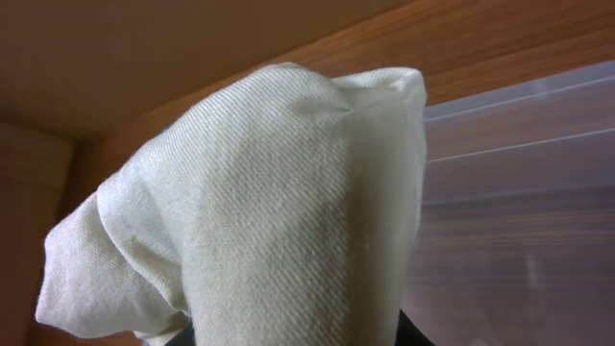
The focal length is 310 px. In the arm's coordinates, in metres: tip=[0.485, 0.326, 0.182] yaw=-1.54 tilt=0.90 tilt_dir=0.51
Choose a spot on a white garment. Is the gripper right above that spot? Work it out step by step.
White garment: at (244, 231)
Where the gripper would land: (304, 286)
Offset right in the image ≈ 0.008 m (measured in the arm's xy plane; from this camera angle, the point appears left of the landing spot)
Offset up in the image ≈ 0.011 m
Image right, in the arm's axes = (cos(yaw), sin(yaw)) = (cos(-1.54), sin(-1.54)) = (0.031, -1.000)
Image up, in the arm's axes = (-sin(yaw), cos(yaw)) = (1.000, 0.031)
Move = offset right × image right + offset up × image up = 0.008 × (0.031, -1.000) + 0.011 × (1.000, 0.031) = (0.011, -0.008) m
Goal = tip + move = (0.485, 0.326) + (0.011, -0.008) = (0.496, 0.318) m
Length of the move = √(0.011² + (-0.008)²) = 0.014 m
Lined up (within 0.02 m)? 0.014 < 0.02, so yes
